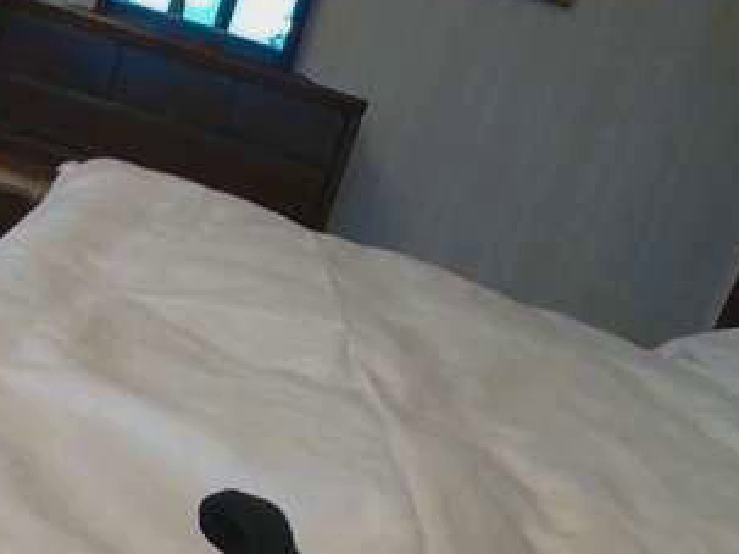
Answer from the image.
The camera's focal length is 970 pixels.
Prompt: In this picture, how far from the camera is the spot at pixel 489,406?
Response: 2.4 ft.

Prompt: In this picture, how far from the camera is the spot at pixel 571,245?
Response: 12.0 ft.

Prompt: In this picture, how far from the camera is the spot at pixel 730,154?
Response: 12.1 ft.

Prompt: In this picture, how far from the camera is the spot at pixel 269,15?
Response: 10.9 ft.

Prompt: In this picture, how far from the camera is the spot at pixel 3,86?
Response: 9.2 ft.

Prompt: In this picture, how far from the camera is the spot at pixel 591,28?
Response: 11.6 ft.

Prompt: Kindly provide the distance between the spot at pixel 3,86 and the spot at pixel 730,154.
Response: 8.2 ft.

